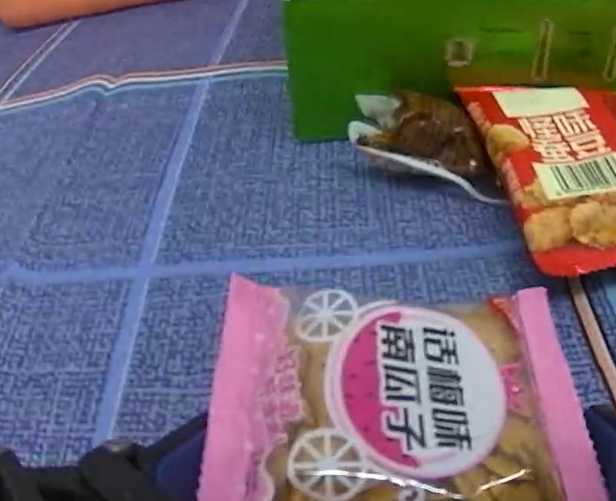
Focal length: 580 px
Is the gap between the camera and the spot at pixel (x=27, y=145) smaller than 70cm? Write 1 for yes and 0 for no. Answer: 1
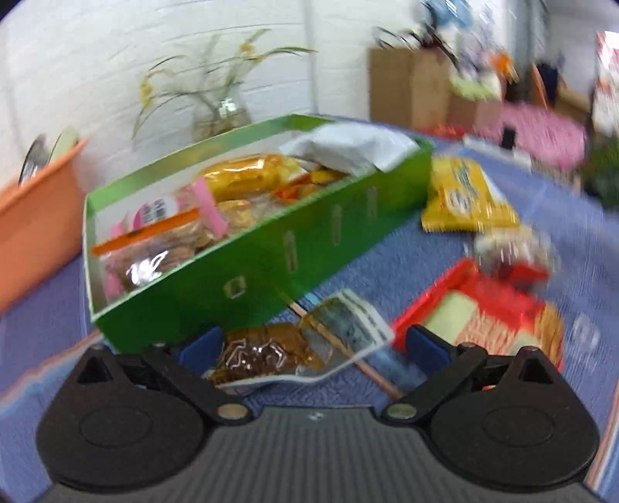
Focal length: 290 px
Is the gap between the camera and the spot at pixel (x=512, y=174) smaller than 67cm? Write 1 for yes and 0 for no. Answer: 1
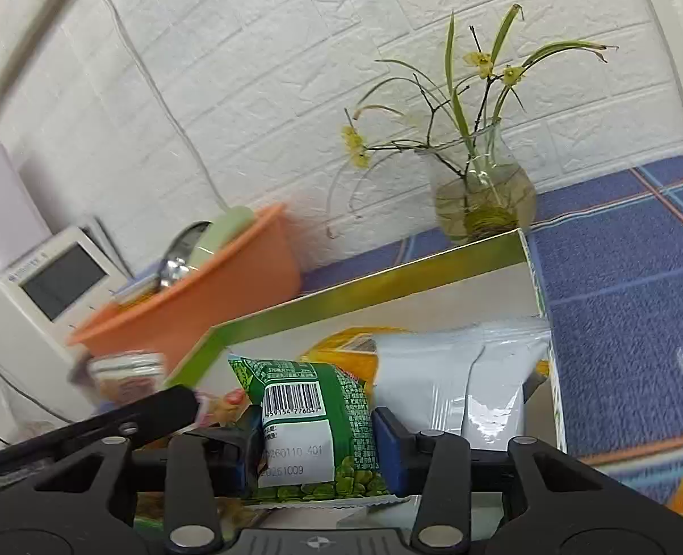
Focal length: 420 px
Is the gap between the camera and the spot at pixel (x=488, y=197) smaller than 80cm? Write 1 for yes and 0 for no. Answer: 1
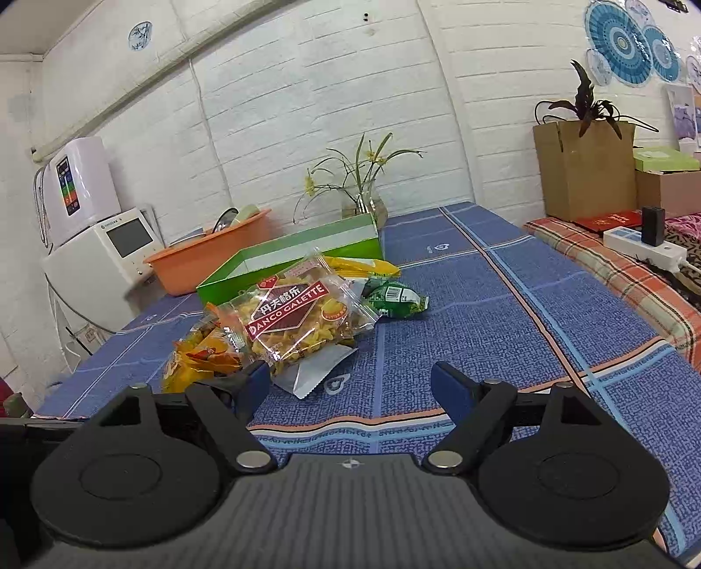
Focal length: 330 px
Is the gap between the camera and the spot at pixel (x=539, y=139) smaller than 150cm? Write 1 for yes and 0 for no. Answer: 1
